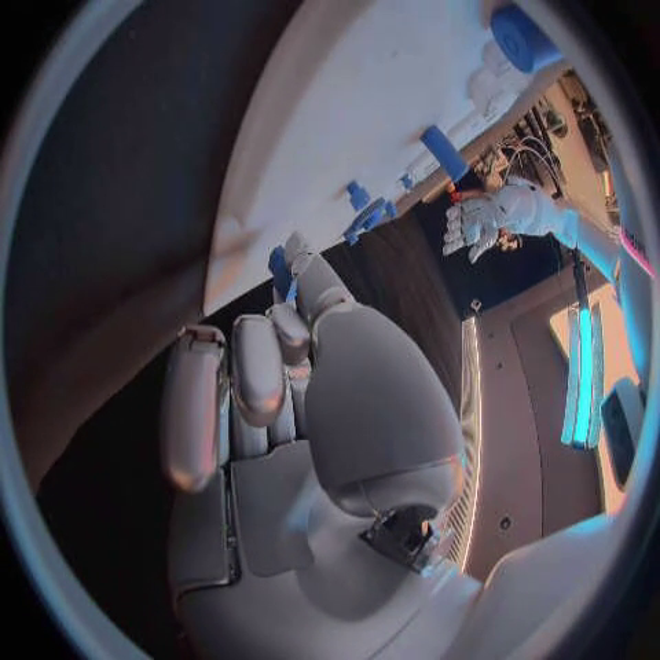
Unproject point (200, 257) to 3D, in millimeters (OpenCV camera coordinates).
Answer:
(-74, -33, 91)

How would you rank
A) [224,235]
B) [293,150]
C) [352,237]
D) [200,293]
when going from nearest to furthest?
[293,150]
[224,235]
[200,293]
[352,237]

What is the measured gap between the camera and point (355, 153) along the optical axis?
3.02 inches

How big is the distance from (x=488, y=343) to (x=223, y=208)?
2.711 m

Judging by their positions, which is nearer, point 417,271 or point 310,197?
point 310,197

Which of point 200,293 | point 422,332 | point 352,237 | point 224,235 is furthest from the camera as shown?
point 422,332

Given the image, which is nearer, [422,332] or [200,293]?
[200,293]

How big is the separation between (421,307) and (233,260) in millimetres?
1511

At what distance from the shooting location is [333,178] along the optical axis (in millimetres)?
89

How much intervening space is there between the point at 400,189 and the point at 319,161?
0.997 feet

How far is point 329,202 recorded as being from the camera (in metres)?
0.121

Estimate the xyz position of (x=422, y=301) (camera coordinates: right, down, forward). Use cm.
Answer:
(81.4, -17.9, 141.0)

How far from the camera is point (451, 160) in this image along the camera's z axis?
0.093 m

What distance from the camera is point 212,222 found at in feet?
0.252

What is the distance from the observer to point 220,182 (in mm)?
61

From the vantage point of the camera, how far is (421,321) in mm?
1296

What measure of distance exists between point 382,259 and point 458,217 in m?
0.848

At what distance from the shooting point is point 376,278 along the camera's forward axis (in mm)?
1029

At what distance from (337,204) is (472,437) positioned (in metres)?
1.996

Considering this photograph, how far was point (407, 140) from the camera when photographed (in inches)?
3.68

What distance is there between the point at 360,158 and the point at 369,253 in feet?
3.407

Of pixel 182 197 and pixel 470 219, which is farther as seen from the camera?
pixel 470 219

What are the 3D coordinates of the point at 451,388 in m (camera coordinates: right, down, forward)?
(1.178, 0.449, 1.447)
